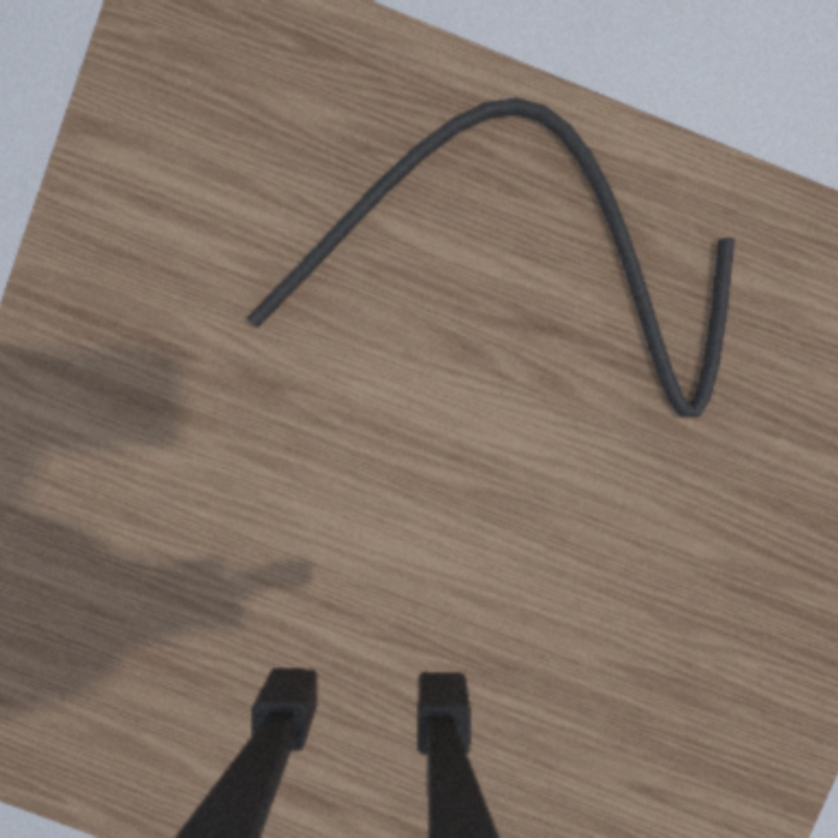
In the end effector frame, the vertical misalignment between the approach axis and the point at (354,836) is 12.5 cm down.
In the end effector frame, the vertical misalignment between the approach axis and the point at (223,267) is 11.3 cm up.
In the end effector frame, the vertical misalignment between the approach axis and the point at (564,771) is 9.6 cm down.
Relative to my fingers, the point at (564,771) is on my right.
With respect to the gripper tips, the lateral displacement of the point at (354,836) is 1.6 cm to the left.
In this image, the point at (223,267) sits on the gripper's left.
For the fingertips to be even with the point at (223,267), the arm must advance 11.2 cm.
